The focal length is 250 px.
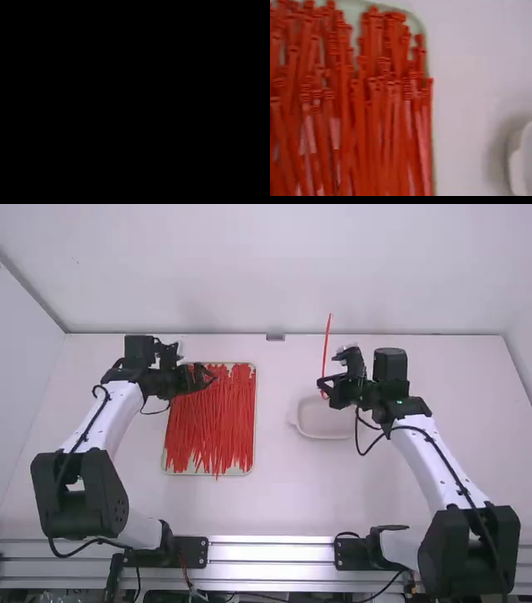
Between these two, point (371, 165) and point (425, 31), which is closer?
point (371, 165)

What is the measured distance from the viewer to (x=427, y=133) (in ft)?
0.954

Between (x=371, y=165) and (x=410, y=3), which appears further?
(x=410, y=3)

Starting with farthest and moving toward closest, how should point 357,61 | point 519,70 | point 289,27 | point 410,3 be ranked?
point 519,70 → point 410,3 → point 357,61 → point 289,27

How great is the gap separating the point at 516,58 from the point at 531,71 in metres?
0.042

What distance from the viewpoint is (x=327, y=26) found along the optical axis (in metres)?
0.256

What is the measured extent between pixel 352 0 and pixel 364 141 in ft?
0.487

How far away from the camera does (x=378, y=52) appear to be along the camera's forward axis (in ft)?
0.916

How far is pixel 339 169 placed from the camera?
0.236 meters

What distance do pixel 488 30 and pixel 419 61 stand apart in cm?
15.6

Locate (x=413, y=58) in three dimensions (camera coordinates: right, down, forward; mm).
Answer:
(15, -46, 305)

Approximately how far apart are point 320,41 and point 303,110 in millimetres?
69

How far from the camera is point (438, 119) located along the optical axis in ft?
1.044

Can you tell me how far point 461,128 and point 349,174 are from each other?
0.164 meters

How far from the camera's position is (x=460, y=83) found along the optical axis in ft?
1.138

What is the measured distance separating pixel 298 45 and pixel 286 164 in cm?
10.7

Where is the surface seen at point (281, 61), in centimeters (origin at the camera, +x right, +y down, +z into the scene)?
(-10.6, -3.2, 23.0)

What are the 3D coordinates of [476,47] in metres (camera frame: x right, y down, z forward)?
(0.110, -0.073, 0.374)

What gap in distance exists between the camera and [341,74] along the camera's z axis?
24.8 cm

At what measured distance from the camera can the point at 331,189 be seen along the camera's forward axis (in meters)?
0.229

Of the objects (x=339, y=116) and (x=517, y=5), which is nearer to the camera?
(x=339, y=116)

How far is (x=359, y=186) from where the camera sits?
0.793 ft

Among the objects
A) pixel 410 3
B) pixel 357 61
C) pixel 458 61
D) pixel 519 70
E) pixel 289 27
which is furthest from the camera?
pixel 519 70
